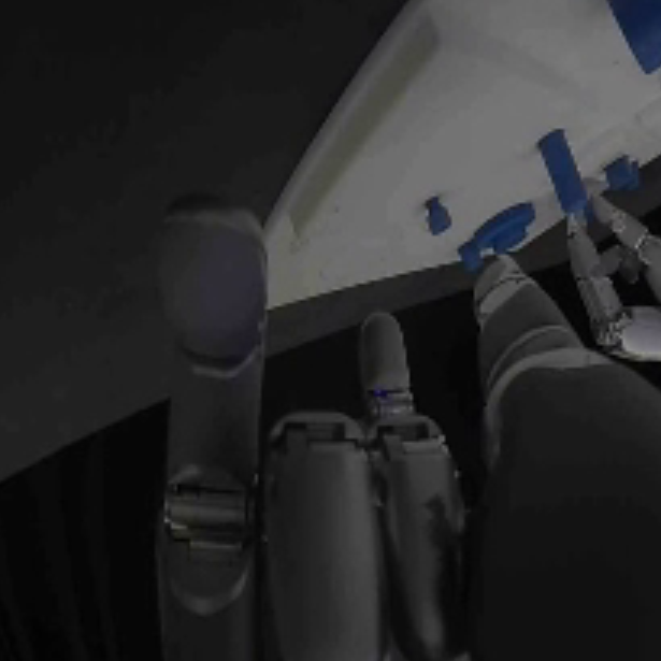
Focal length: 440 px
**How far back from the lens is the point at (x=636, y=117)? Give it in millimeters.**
238 mm or so.

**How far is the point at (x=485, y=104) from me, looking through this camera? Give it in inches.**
Around 6.4 in.

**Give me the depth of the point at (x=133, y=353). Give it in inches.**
I'd estimate 10.6 in.

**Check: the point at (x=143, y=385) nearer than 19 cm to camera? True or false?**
false

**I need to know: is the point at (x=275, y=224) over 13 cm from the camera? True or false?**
true

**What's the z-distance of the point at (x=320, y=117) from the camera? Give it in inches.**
Depth: 6.4 in.

